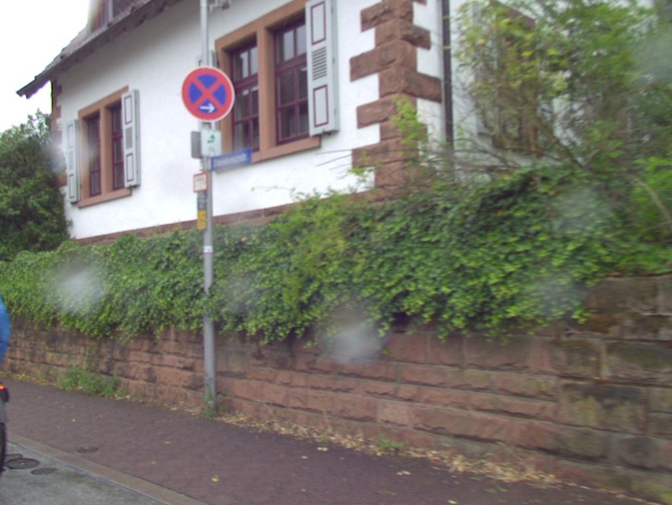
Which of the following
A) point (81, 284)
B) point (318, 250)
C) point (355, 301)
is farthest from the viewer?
point (81, 284)

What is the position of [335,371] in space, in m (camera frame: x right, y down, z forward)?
(-0.02, 1.06, 6.05)

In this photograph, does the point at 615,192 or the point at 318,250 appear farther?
the point at 318,250

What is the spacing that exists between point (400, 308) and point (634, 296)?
1666mm

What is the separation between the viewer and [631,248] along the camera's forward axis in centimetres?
489

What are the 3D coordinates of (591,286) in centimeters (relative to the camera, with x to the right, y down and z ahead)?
(171, 23, 476)

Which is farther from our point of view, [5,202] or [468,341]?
[5,202]

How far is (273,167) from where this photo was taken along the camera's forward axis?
9.57 meters

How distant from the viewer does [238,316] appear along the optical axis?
22.2 ft

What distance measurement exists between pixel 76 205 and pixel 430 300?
10765mm

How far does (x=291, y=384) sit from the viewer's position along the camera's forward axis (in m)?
6.43

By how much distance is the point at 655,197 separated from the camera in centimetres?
488

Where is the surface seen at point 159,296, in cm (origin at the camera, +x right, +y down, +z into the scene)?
(-220, 53, 795)

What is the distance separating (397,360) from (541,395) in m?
1.22

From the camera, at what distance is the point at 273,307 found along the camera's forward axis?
633 centimetres

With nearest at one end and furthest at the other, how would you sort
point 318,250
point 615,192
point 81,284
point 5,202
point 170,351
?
point 615,192, point 318,250, point 170,351, point 81,284, point 5,202

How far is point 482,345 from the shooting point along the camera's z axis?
5.13 m

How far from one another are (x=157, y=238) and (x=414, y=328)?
24.3 feet

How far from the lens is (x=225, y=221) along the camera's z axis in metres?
10.4

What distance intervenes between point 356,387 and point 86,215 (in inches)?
382

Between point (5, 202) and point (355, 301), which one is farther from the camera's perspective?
point (5, 202)

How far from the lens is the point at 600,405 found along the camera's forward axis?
15.1ft

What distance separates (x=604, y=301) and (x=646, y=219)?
1056 millimetres
